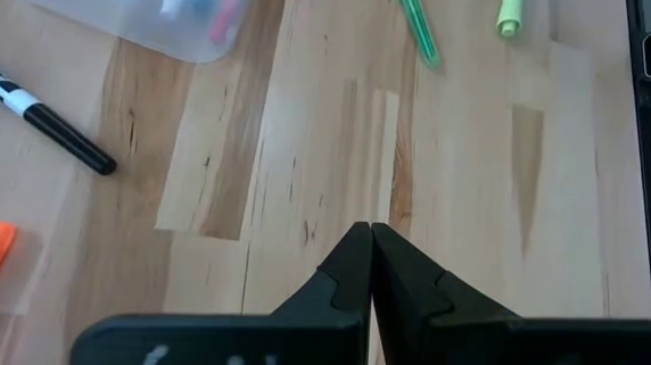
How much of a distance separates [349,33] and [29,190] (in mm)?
205

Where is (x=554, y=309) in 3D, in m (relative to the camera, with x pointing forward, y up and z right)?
(0.248, -0.089, 0.160)

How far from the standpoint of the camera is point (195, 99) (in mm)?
215

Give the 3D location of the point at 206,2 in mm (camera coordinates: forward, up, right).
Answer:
(221, 107, -71)

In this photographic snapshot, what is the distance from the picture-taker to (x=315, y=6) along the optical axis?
249 millimetres

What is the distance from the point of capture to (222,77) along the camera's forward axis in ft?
0.729

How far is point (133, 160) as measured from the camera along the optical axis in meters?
0.201

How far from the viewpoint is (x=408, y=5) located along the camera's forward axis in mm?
265

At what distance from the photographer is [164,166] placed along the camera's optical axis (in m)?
0.204

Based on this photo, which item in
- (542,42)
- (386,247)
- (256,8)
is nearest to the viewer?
(386,247)

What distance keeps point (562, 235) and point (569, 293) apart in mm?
41

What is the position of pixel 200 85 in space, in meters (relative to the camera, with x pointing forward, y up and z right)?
(0.218, 0.057, -0.073)

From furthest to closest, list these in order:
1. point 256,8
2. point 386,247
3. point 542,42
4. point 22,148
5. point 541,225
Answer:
point 542,42 > point 541,225 > point 256,8 > point 22,148 > point 386,247

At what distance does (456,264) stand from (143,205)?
0.621ft

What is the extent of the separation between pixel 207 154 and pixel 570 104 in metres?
0.284

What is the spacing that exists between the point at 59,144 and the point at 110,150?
2.2 centimetres

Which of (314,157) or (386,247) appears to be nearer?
(386,247)

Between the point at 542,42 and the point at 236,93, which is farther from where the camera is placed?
the point at 542,42

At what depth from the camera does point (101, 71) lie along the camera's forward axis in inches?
8.09

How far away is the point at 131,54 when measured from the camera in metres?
0.212

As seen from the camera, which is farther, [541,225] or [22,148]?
[541,225]

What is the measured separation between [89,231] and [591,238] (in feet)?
1.083

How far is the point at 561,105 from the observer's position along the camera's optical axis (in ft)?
0.947
